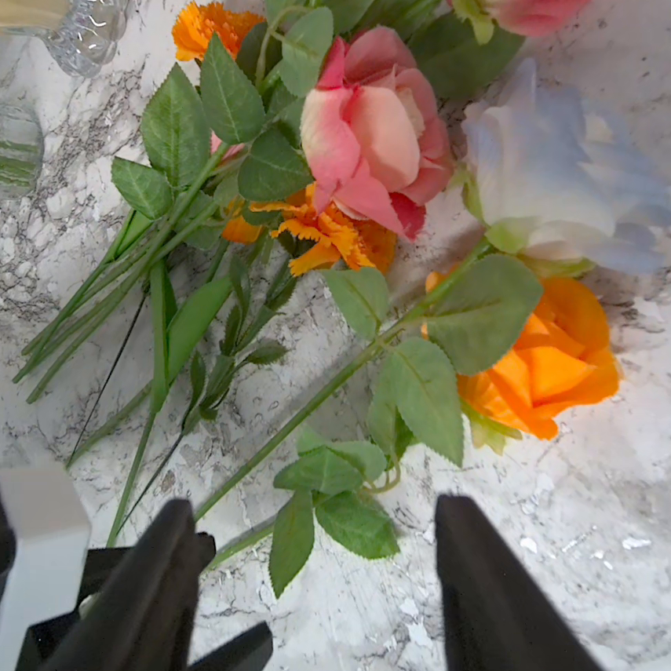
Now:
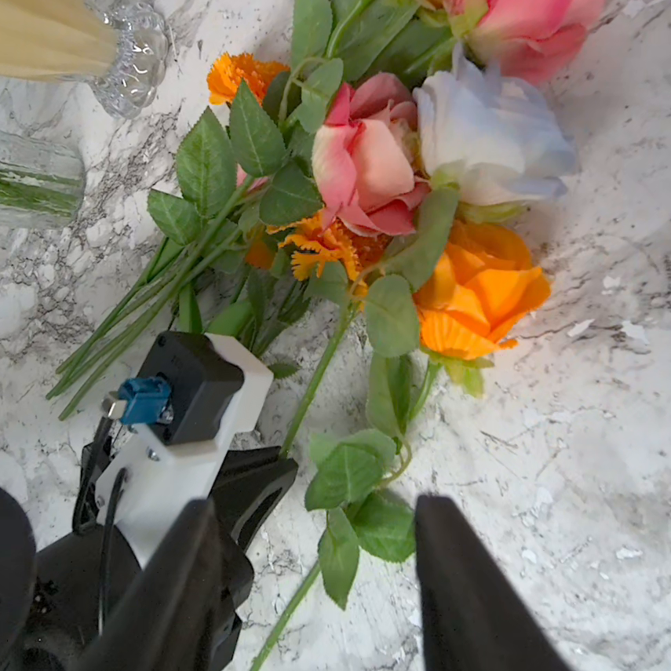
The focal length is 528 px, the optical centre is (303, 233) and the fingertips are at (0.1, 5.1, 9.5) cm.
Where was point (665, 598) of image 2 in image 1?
out of view
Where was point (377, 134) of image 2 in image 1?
[383, 105]
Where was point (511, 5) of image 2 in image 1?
out of view
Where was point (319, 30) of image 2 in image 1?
out of view
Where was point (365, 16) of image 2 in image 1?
out of view
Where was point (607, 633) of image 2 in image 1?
[611, 624]
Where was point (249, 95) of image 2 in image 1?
[222, 51]
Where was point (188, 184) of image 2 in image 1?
[156, 151]
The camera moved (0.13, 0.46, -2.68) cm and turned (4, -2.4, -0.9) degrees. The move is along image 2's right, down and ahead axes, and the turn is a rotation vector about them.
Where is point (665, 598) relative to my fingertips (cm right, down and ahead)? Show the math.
Match in image 1: out of view, so can't triangulate
Depth: about 20.9 cm
Right of the camera: about 14.3 cm
Down from the camera: about 13.5 cm
Offset = (right, down, depth) - fingertips = (14.3, 13.5, 20.9) - (0.1, 5.1, 9.5) = (14.2, 8.4, 11.4) cm
Between the fingers? no
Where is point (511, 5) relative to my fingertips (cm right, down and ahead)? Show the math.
Match in image 1: out of view, so can't triangulate
Depth: about 21.4 cm
Right of the camera: about 8.4 cm
Down from the camera: about -8.6 cm
Offset = (right, down, depth) - fingertips = (8.4, -8.6, 21.4) - (0.1, 5.1, 9.5) = (8.3, -13.7, 11.9) cm
Between the fingers? no
